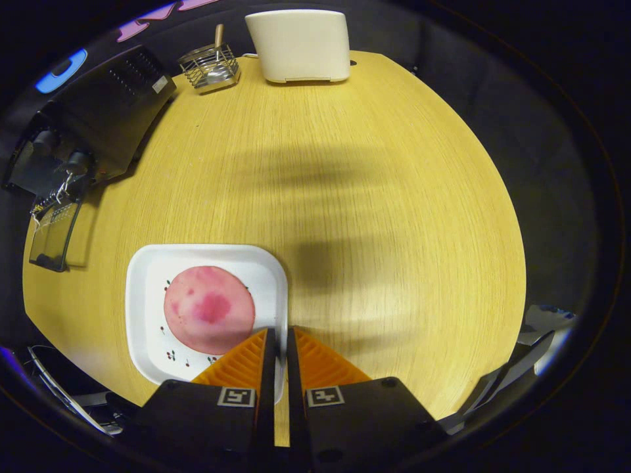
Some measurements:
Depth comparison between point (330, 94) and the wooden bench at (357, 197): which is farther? point (330, 94)
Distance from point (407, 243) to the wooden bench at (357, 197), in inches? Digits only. 2.3
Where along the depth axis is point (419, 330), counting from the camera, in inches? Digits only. 5.7
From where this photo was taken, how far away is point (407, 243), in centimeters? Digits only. 16.4
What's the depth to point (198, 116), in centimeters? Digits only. 22.2
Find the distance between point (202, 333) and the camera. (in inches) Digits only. 5.4
